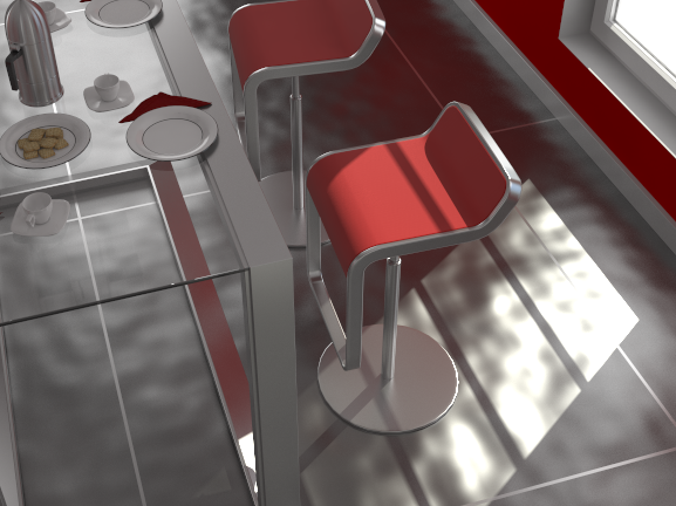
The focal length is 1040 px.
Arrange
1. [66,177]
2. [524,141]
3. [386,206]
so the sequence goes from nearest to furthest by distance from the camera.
[66,177] → [386,206] → [524,141]

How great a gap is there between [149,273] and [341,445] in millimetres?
1125

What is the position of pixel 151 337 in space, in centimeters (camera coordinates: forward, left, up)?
(328, 59, -27)

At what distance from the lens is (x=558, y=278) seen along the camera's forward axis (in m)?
3.50

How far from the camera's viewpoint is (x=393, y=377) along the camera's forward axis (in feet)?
10.4

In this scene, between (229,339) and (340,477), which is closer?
(340,477)

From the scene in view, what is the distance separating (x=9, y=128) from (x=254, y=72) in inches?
35.5

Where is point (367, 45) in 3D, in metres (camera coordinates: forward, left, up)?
(3.10, -0.09, 0.62)

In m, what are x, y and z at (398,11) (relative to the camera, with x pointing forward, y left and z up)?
(4.76, -0.28, 1.11)

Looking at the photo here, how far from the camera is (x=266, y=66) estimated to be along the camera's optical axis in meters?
3.09

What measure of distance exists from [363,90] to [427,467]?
185 centimetres

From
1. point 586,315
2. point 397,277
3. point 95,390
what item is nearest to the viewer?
point 397,277

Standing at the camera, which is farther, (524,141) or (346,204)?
(524,141)

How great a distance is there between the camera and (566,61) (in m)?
4.00

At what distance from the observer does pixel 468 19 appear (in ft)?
15.4

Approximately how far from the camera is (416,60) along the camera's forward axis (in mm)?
4459

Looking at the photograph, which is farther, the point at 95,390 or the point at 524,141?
the point at 524,141

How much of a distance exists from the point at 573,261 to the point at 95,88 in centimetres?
180

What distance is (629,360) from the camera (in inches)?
128

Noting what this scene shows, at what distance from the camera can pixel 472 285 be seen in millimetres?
3473

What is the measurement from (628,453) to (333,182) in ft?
3.72

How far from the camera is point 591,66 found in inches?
153

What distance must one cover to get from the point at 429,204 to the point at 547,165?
1.43 m
